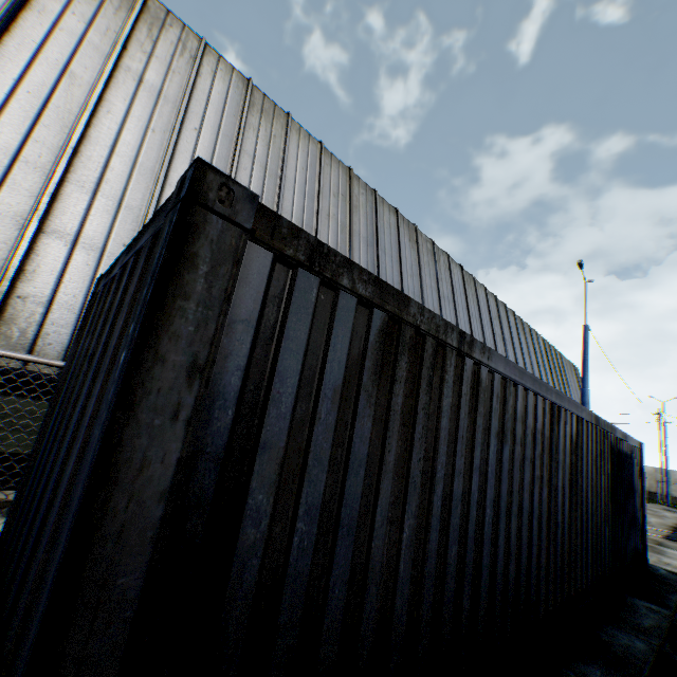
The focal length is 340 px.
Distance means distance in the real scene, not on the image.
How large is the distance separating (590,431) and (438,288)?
1049 cm

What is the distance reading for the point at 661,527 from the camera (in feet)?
53.9

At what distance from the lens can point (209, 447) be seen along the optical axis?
4.53 ft

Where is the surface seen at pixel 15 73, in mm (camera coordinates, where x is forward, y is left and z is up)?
(5820, 5557, 4556)

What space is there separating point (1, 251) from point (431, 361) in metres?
6.41

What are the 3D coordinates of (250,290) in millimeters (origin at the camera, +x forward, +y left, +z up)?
(1545, 403, 220)

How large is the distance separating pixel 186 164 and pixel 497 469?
855cm

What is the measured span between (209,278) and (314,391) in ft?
2.55

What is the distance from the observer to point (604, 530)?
19.3ft

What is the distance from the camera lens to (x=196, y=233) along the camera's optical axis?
134 centimetres

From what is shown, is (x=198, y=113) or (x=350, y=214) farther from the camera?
(x=350, y=214)

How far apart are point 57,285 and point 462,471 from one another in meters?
6.41

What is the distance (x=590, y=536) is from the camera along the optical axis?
17.4ft

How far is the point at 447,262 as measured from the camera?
17266mm

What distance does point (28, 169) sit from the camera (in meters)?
5.56

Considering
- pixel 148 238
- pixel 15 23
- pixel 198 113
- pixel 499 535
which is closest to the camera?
pixel 148 238

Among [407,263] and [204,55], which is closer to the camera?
[204,55]

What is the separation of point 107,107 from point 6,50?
4.85ft

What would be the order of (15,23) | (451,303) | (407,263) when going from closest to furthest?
(15,23) → (407,263) → (451,303)

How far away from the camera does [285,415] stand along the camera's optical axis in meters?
1.63

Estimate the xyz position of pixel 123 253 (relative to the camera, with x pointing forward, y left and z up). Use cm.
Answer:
(243, 155, 61)

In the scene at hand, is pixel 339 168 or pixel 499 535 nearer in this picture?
pixel 499 535

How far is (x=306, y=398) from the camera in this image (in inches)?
68.8
